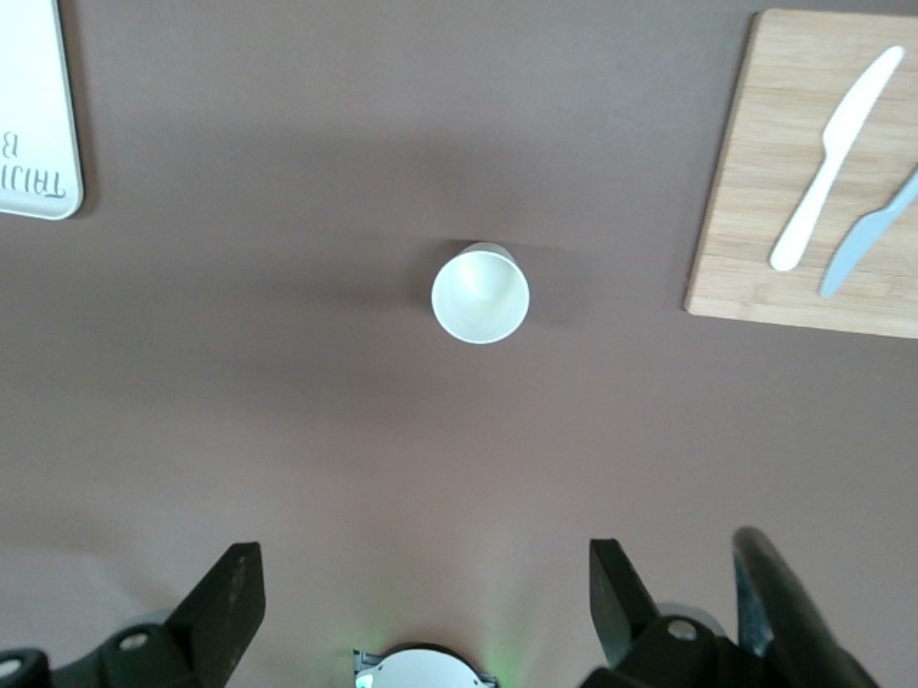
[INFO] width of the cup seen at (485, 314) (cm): 7.8
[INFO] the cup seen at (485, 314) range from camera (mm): 462
